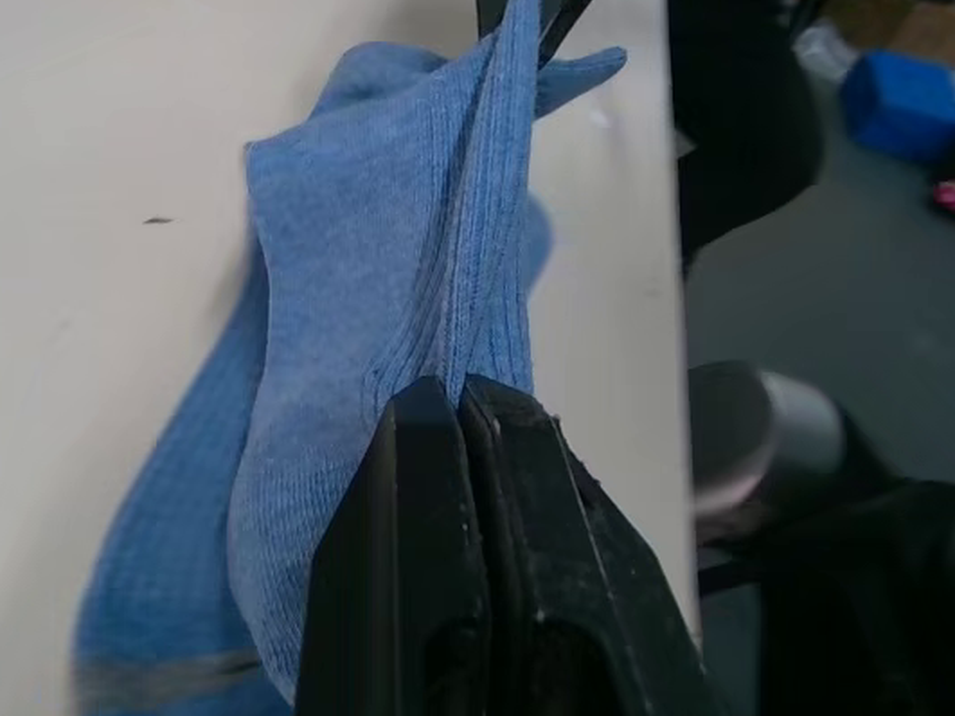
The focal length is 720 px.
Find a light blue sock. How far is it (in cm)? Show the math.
Pixel: (389, 204)
Endpoints: (272, 679), (448, 63)
Apparent size = sqrt((448 - 272)^2 + (679 - 63)^2) = 641 px
Actual size ≈ 12.6 cm
Depth = focal length * actual size / apparent size = 720 * 12.6 / 641 = 14.2 cm
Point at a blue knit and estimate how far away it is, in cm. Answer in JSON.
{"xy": [405, 238], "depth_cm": 13.8}
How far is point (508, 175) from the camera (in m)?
0.118
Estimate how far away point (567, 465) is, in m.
0.072
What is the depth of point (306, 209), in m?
0.174
